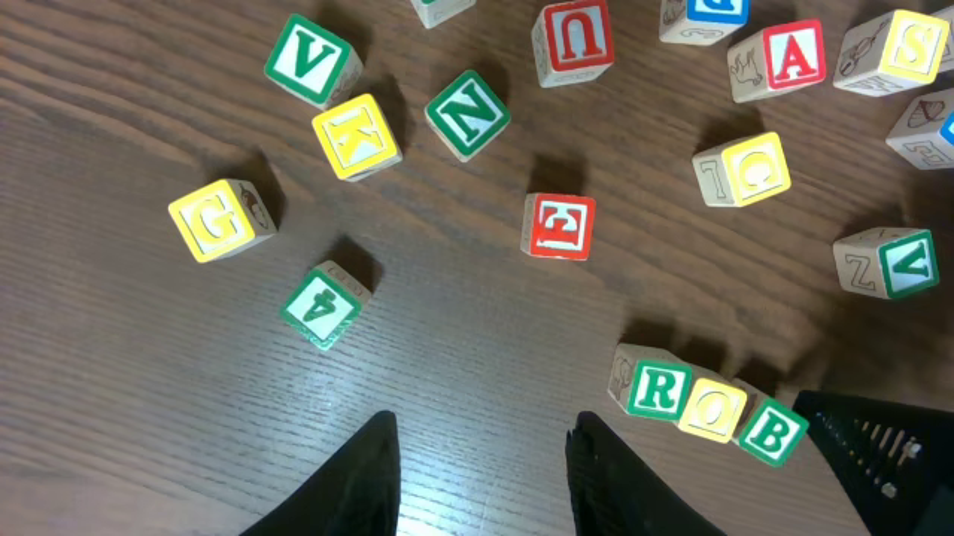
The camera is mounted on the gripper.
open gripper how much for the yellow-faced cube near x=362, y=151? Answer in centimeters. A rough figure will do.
Around 3 centimeters across.

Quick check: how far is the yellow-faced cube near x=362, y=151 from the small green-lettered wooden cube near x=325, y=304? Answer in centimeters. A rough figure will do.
roughly 7 centimeters

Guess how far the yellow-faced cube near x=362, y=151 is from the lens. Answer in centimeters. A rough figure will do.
It's about 22 centimeters away.

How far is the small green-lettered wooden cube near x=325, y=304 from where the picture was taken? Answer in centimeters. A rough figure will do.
Looks like 23 centimeters.

